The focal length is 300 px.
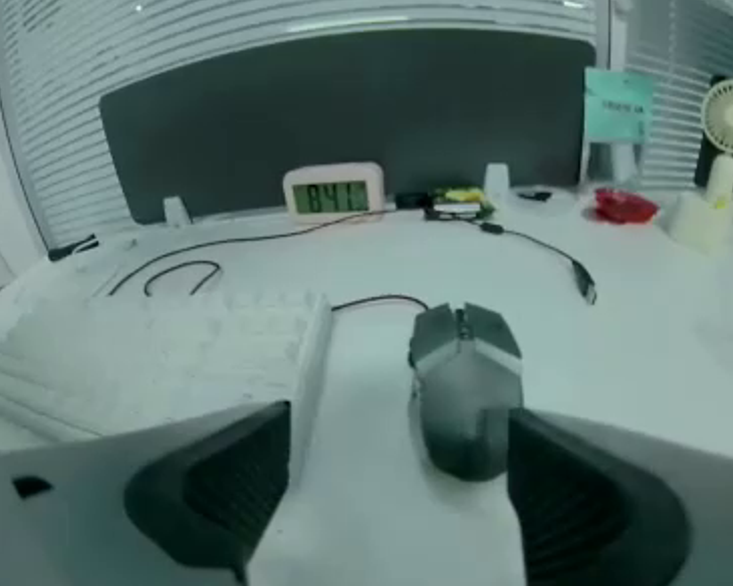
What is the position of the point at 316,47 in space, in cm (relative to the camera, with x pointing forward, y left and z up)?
(33.1, 7.5, 32.7)

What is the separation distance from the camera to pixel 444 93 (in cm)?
35.9

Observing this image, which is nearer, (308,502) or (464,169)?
(308,502)

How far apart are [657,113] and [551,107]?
262mm

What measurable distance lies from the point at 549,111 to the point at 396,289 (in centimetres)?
37.3

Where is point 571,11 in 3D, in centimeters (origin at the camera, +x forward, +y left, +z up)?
(29.9, -32.4, 45.2)

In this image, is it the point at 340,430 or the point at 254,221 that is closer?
the point at 340,430

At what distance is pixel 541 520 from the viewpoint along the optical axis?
0.067m

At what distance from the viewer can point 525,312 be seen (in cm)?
22.4

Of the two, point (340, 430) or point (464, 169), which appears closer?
point (340, 430)

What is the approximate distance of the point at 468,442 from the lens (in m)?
0.120

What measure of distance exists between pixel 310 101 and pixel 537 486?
46.1cm

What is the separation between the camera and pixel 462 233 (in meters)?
0.353

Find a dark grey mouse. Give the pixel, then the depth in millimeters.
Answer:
(462,388), 137 millimeters

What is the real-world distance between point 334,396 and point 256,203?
385 millimetres

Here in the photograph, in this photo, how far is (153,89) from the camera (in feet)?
1.176

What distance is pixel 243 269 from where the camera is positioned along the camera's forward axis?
13.41 inches

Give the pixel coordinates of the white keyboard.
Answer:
(153, 340)

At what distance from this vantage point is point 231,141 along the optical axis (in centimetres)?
40.9
